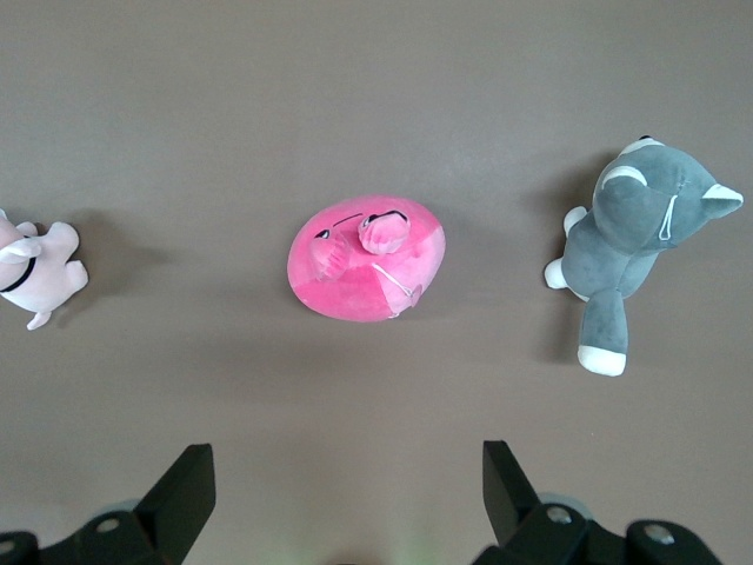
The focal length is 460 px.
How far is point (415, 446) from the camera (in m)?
0.659
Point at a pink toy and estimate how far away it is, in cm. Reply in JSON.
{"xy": [365, 258], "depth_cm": 46.8}
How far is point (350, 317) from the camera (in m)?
0.539
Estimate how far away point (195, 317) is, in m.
0.639
